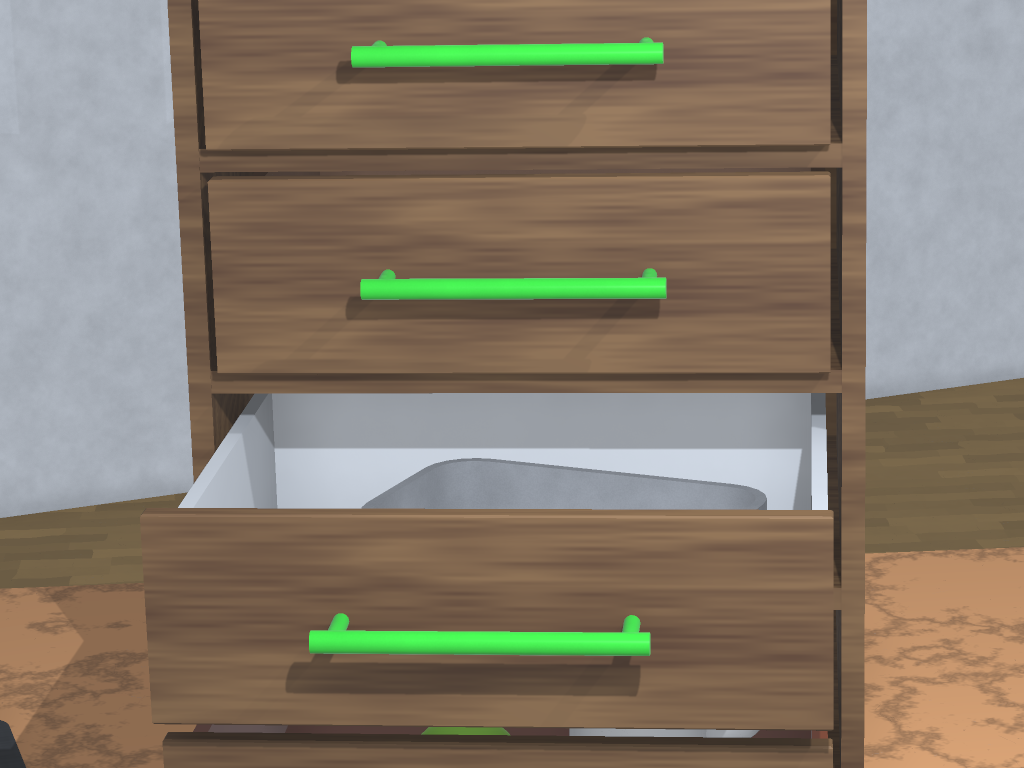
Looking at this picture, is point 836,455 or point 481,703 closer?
point 481,703

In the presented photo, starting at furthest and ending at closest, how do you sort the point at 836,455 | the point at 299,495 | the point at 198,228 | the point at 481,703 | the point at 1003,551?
the point at 1003,551, the point at 836,455, the point at 299,495, the point at 198,228, the point at 481,703

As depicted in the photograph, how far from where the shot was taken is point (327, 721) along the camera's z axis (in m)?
1.476

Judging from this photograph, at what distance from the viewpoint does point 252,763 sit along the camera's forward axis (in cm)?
150.7

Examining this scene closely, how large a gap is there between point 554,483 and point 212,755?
24.8 cm

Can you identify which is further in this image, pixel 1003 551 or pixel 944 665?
pixel 1003 551

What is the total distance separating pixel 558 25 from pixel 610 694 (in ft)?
1.178

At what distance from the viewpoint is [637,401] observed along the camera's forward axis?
1741 millimetres

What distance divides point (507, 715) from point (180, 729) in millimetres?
440

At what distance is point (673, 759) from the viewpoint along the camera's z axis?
58.47 inches

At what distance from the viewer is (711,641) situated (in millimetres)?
1447

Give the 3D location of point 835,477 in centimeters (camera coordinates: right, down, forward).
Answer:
(19.8, 5.7, 186.4)

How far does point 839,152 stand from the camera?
1.600 m

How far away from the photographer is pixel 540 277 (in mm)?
1620

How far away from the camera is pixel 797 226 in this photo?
160.0cm

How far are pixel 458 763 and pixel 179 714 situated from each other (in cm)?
13.9

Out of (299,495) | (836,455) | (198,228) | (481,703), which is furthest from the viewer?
(836,455)

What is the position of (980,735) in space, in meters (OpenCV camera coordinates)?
(0.279, 0.209, 1.812)

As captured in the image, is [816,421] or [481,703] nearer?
[481,703]

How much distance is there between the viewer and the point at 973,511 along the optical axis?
16.208 ft

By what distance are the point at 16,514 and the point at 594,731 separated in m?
3.450

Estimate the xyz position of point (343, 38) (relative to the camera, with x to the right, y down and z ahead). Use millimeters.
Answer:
(-88, -181, 1596)

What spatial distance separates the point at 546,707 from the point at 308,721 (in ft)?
0.382
